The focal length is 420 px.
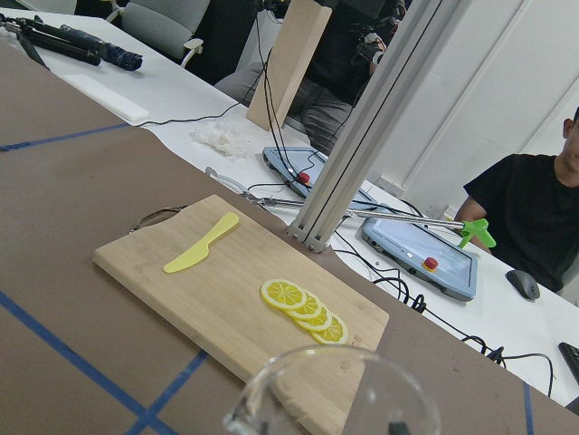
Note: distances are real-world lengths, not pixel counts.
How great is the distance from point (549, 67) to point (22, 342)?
8.019 feet

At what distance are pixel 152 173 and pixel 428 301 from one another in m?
0.631

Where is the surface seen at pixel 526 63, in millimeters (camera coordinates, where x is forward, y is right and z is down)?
(2109, 1195, -768)

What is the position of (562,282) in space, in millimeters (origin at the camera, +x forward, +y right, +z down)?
(1516, 987, 241)

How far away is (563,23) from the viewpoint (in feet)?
6.540

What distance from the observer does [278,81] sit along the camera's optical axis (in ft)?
4.184

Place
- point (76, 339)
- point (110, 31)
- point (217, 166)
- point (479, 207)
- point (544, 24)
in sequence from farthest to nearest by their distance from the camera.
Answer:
point (544, 24) > point (479, 207) > point (110, 31) > point (217, 166) > point (76, 339)

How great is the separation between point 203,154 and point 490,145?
6.054 feet

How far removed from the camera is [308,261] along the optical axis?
63.1cm

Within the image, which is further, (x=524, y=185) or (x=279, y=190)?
(x=524, y=185)

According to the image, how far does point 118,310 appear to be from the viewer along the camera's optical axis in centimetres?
44.4

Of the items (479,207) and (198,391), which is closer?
(198,391)

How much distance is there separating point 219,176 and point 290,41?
515mm

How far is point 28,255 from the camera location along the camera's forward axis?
45.3 cm

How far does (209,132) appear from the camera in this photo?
1.094 metres

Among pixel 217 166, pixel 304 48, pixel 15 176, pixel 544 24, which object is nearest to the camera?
pixel 15 176

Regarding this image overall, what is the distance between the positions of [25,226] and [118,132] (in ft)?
0.971

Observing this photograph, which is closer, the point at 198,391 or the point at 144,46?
the point at 198,391

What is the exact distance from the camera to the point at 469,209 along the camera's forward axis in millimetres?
1601

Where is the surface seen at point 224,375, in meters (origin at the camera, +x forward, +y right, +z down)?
(0.433, -0.068, 0.165)

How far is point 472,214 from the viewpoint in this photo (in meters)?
1.586

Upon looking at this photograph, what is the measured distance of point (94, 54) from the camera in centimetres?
117.6

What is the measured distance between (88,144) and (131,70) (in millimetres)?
695
